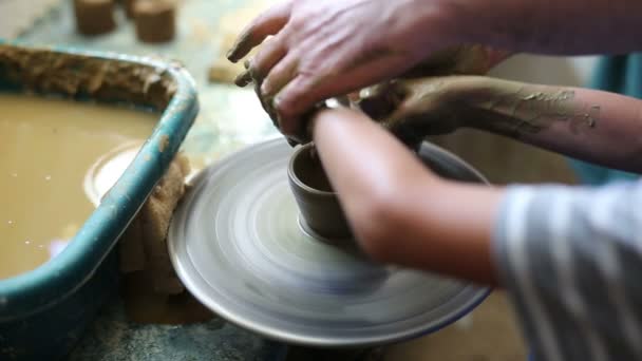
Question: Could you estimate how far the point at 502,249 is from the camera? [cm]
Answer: The point at 502,249 sits about 63.2 centimetres away.

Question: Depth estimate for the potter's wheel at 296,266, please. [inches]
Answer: The potter's wheel at 296,266 sits about 34.9 inches away.

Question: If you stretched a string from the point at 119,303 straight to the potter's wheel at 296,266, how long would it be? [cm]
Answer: approx 19.1 centimetres

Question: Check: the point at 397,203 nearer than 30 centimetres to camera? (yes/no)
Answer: no

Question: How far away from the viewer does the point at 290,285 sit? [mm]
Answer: Maybe 867 millimetres.

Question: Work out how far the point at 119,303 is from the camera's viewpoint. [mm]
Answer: The camera is 948 millimetres from the point at 119,303.

